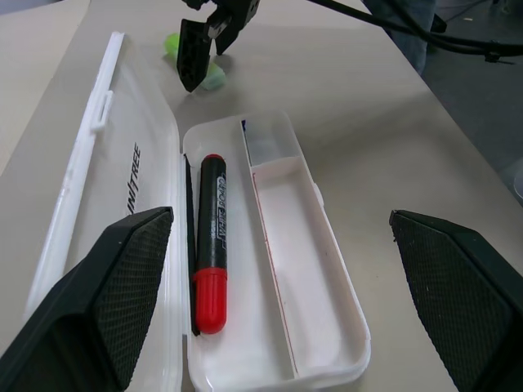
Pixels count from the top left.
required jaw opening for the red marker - 0.014 m.
